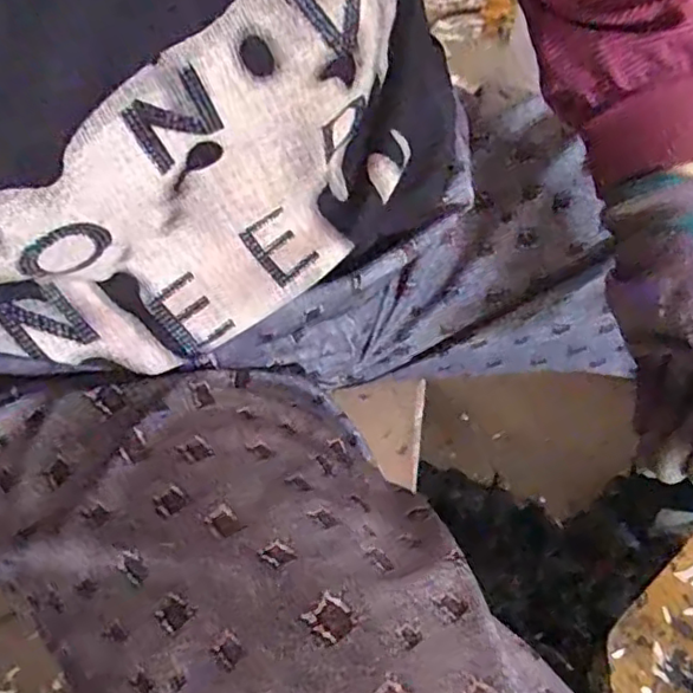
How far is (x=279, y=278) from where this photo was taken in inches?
12.77

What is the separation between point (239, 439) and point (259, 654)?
0.110m

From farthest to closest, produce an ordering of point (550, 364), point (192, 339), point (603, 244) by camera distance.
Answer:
point (550, 364) > point (603, 244) > point (192, 339)

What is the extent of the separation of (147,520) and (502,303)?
0.290 meters

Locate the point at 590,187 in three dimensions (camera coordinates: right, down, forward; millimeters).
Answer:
(158, -100, 440)

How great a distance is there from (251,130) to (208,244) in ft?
0.218

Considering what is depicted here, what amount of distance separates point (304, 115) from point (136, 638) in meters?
0.201

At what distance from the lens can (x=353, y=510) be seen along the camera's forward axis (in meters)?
0.277

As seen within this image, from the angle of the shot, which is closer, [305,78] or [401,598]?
[401,598]

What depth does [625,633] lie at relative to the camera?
1.372 ft

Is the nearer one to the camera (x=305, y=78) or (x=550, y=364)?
(x=305, y=78)

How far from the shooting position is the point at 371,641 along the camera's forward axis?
0.214 meters

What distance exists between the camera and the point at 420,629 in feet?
0.716

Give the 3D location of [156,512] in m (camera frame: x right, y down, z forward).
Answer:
(-0.073, 0.067, 0.277)

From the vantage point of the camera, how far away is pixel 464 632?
216 millimetres

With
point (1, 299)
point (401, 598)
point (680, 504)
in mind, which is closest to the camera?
point (401, 598)

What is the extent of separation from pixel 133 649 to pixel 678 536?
624 millimetres

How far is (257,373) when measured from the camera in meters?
0.356

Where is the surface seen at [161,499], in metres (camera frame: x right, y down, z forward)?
(-0.072, 0.063, 0.282)

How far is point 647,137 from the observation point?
0.325 meters

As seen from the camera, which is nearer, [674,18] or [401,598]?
[401,598]

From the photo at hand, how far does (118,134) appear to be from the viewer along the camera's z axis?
223 millimetres

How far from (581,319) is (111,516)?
1.085ft
